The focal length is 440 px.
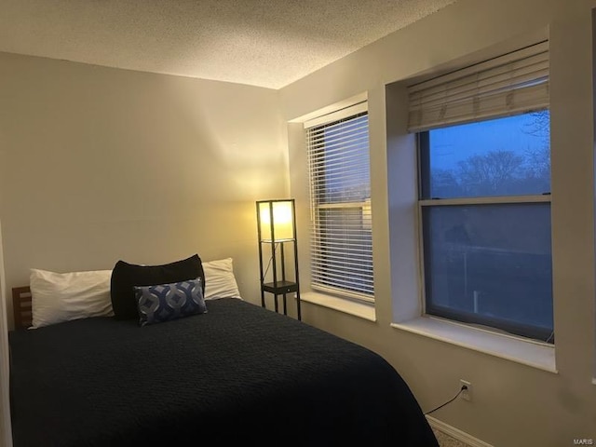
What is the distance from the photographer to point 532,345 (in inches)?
86.7

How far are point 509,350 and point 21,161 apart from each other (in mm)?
3010

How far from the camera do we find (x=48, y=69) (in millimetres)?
2820

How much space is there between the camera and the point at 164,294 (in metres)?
2.60

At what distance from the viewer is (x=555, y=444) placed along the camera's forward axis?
1.93 metres

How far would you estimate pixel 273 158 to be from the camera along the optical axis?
3746 mm

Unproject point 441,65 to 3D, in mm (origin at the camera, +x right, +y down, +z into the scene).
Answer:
(775, -850, 2355)

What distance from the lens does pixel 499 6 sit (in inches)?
80.4

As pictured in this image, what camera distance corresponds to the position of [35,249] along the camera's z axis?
9.12 feet

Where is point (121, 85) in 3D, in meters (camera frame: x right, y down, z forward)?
(-1.24, -0.97, 3.07)

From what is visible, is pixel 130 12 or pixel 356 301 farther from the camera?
pixel 356 301

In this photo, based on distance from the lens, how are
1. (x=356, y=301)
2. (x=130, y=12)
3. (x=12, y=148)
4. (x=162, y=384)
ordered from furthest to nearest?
1. (x=356, y=301)
2. (x=12, y=148)
3. (x=130, y=12)
4. (x=162, y=384)

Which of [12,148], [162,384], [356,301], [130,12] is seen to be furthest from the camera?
[356,301]

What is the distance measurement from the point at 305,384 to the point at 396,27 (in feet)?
6.61

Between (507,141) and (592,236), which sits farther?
(507,141)

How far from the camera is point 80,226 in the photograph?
2920 millimetres

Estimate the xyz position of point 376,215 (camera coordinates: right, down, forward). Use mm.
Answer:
(507, -51, 2816)

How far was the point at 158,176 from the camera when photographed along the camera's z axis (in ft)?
10.6

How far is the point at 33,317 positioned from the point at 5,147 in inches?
41.4

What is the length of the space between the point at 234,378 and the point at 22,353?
46.2 inches

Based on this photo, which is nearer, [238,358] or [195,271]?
[238,358]

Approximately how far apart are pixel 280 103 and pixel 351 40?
3.83 ft

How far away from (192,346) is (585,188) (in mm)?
1856
